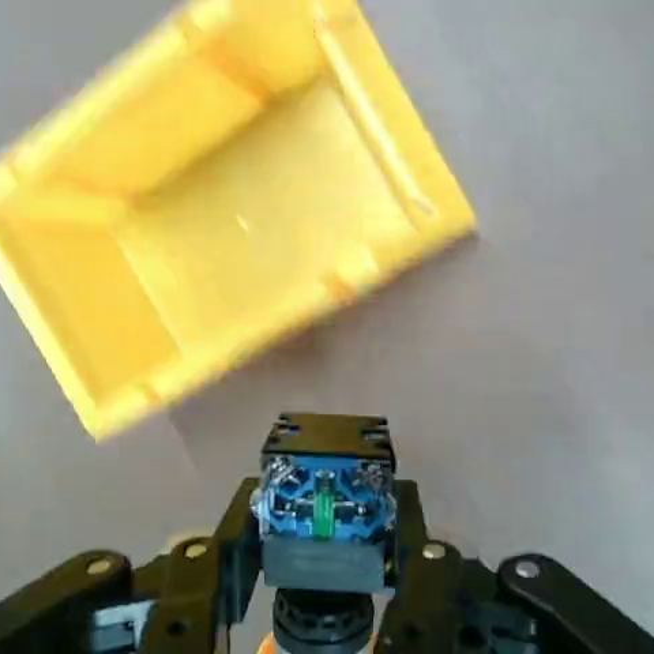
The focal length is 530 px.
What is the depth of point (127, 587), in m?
0.102
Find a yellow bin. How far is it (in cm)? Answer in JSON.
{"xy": [195, 271], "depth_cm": 26.1}
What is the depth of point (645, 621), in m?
0.262
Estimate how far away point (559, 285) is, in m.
0.241
